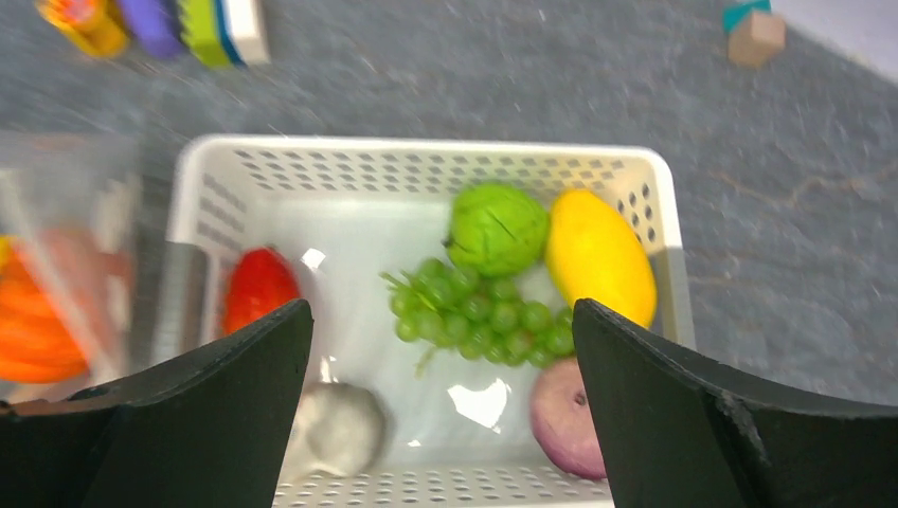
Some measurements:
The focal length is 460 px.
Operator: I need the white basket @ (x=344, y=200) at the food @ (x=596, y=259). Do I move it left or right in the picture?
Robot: Right
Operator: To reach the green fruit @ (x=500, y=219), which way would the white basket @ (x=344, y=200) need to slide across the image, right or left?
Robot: Right
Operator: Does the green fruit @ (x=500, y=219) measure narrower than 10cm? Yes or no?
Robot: Yes
